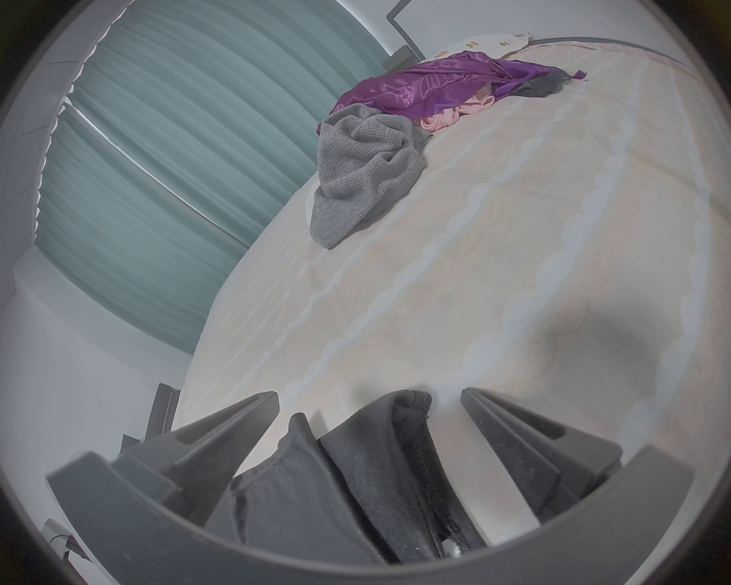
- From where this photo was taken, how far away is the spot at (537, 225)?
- 9.7 centimeters
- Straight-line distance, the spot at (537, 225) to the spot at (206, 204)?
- 170.7 centimeters
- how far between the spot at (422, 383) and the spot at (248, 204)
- 157.5 centimeters
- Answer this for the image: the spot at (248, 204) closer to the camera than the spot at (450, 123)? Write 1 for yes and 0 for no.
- 0
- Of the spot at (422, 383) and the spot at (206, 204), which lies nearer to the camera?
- the spot at (422, 383)
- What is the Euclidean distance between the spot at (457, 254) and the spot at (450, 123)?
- 27.1 centimeters
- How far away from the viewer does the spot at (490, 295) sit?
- 10.1 centimeters
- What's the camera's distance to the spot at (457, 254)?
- 12.9 centimeters
